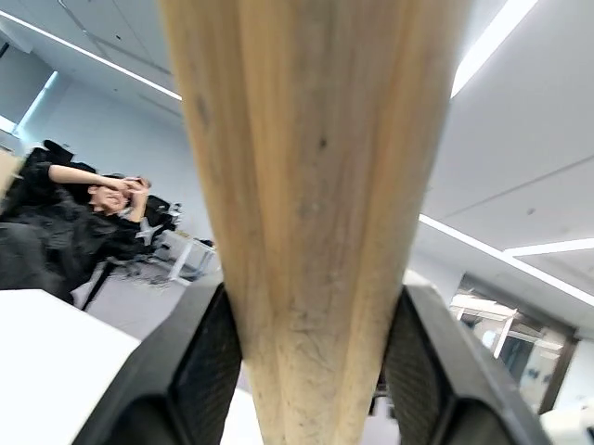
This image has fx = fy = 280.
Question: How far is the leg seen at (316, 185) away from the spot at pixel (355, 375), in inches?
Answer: 2.4 in

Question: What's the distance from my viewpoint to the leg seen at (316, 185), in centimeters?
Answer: Maybe 5.4 cm.

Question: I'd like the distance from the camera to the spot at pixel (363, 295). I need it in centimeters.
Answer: That's 6.8 cm.

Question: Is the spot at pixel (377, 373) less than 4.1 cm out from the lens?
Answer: nope

